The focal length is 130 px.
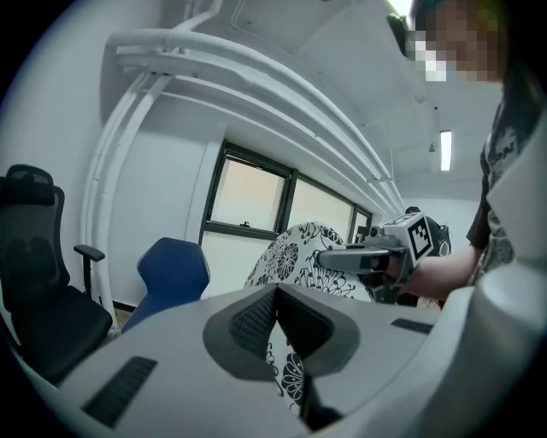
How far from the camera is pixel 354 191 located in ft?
6.089

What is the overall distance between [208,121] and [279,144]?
0.686 m

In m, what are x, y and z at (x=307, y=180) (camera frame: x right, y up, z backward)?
(0.471, 0.533, -1.744)

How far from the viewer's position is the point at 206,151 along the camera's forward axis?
89.0 centimetres

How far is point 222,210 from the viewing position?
4.324 feet

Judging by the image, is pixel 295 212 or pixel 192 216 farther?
pixel 295 212

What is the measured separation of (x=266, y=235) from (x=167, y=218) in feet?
3.339

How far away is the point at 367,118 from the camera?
1.591 meters

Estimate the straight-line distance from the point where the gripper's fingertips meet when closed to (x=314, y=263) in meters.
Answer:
0.092

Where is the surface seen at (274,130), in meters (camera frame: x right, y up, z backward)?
(0.010, 0.907, -1.172)

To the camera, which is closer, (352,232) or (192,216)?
(192,216)

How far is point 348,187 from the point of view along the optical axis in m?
1.769

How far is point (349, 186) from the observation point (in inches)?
70.69

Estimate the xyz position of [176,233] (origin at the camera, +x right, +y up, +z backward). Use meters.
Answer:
(-0.741, -0.116, -0.844)

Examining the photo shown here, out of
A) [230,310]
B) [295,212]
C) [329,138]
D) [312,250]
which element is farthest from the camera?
[295,212]

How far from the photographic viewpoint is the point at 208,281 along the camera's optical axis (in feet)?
2.328

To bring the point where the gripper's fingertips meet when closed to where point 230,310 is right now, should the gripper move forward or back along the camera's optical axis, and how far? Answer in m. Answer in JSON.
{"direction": "back", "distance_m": 0.047}

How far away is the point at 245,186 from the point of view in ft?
4.624

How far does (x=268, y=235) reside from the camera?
1518 millimetres

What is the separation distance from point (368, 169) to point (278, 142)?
4.190ft

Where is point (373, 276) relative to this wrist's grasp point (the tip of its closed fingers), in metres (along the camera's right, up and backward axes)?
(0.144, -0.035, -0.049)

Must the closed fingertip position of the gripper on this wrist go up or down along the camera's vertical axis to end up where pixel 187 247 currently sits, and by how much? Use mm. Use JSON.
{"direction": "down", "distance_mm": 133}

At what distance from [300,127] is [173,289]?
1706mm

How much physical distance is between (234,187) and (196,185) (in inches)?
20.02

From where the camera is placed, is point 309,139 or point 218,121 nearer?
point 218,121

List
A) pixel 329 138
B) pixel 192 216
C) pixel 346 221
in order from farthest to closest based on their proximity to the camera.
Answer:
pixel 346 221, pixel 329 138, pixel 192 216

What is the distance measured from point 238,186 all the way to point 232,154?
14.02 inches
